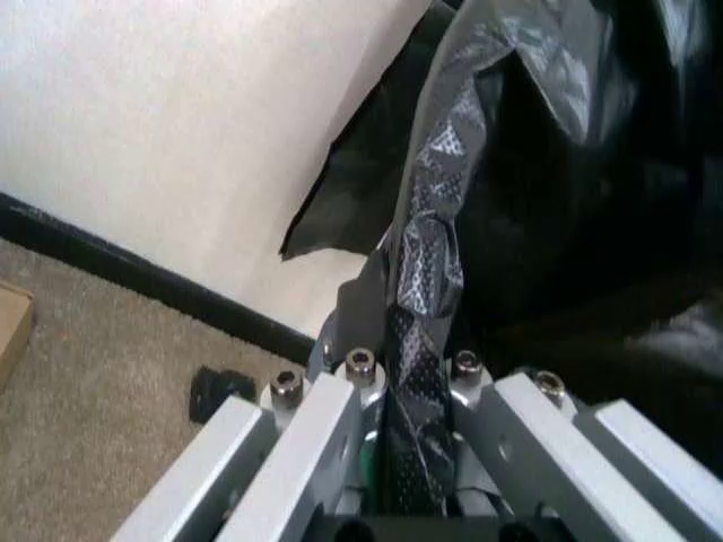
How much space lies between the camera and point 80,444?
377 millimetres

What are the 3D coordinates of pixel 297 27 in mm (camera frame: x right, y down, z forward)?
(-52, -158, 315)

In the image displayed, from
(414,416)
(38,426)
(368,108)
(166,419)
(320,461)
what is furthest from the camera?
(166,419)

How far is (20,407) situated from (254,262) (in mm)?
251

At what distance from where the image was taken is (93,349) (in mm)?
411

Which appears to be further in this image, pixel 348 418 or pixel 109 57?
pixel 109 57

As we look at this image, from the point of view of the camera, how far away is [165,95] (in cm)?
33.8

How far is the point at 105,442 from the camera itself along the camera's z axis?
39.0 cm

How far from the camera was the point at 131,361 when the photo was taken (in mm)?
433

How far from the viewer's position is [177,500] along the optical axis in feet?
0.203

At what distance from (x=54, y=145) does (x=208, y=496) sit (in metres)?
0.414

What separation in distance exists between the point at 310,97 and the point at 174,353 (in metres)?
0.301

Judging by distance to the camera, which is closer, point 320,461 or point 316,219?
point 320,461

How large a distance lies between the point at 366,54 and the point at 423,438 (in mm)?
307

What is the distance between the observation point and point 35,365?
375 millimetres

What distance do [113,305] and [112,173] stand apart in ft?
0.433

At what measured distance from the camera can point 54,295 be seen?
406mm

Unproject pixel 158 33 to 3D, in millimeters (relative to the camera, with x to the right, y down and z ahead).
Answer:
(-168, -152, 308)

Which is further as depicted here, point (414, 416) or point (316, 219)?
point (316, 219)

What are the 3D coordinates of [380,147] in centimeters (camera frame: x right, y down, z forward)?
(2.0, -8.5, 33.1)

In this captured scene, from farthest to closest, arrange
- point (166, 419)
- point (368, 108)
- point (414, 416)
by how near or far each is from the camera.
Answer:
1. point (166, 419)
2. point (368, 108)
3. point (414, 416)

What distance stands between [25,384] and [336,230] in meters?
0.332

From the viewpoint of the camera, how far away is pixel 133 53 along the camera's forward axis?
1.032 feet
